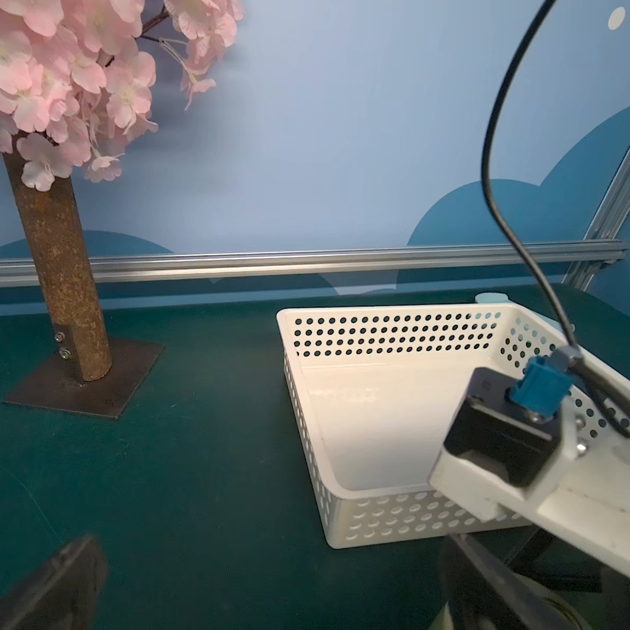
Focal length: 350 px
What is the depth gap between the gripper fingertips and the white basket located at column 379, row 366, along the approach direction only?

approx. 34 cm

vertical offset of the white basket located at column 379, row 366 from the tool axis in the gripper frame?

down by 15 cm

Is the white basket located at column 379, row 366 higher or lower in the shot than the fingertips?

higher

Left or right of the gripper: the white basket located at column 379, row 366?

right

